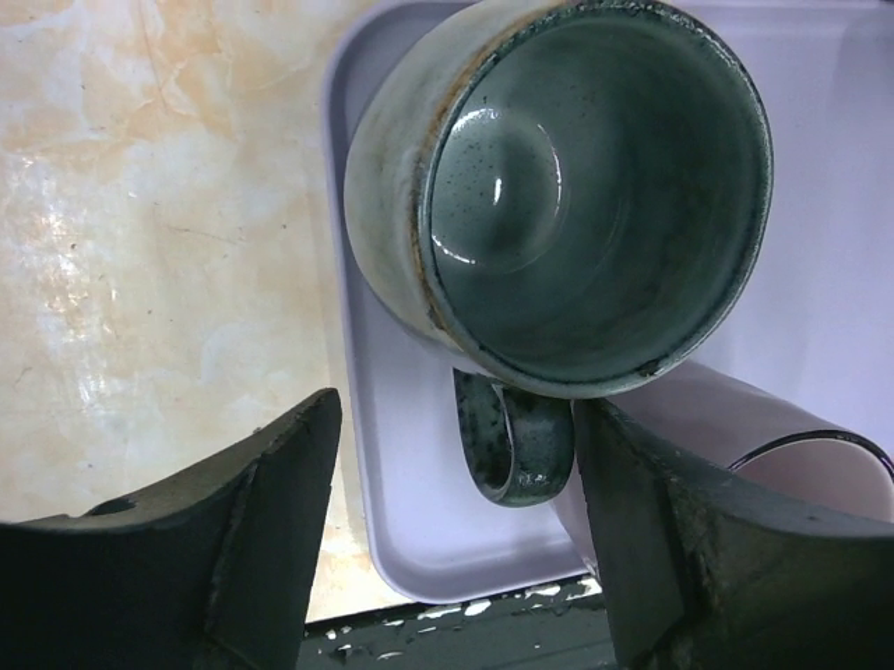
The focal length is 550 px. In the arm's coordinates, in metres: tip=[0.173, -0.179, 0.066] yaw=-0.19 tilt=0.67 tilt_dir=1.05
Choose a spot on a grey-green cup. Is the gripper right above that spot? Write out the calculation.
Grey-green cup: at (560, 173)
Where the gripper would land: (457, 405)
Gap right in the image ≈ 0.042 m
Gap up in the image ≈ 0.062 m
Image right, in the arm's axes = (cos(yaw), sin(yaw)) = (cos(-0.19), sin(-0.19)) = (0.982, -0.189)
Image up, in the arm's axes = (-sin(yaw), cos(yaw)) = (0.189, 0.982)
Move = gap right × image right + gap up × image up = 0.042 × (0.982, -0.189) + 0.062 × (0.189, 0.982) = (0.053, 0.053) m
Goal = tip + move = (0.173, -0.179) + (0.053, 0.053) = (0.226, -0.126) m
Distance to move = √(0.053² + 0.053²) = 0.075 m
Lined up (within 0.02 m)? 0.075 ≥ 0.02, so no
